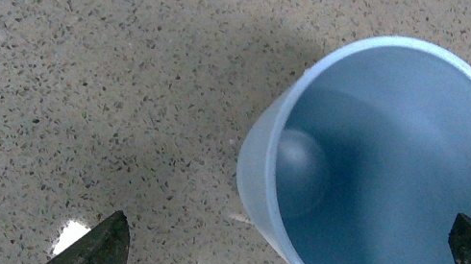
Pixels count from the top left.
[request] How much distance separates the camera from the blue cup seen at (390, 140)?
[reply] 6.4 inches
[request] Gripper needs to go left or right to reach the blue cup?
[reply] right
